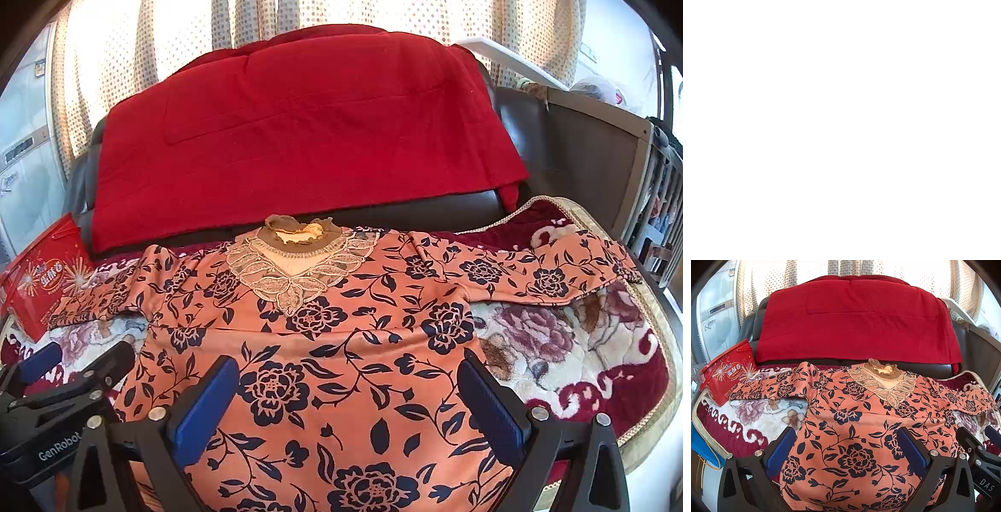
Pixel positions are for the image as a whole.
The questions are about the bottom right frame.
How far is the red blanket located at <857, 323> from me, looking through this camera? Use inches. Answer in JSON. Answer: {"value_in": 19.6}
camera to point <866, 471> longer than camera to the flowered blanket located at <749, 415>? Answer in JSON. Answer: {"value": false}
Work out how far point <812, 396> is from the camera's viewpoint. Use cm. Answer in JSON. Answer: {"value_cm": 34.2}
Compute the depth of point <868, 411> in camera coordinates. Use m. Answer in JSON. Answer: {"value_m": 0.289}
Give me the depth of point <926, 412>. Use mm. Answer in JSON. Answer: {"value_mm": 288}
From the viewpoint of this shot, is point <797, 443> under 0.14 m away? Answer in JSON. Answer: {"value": false}
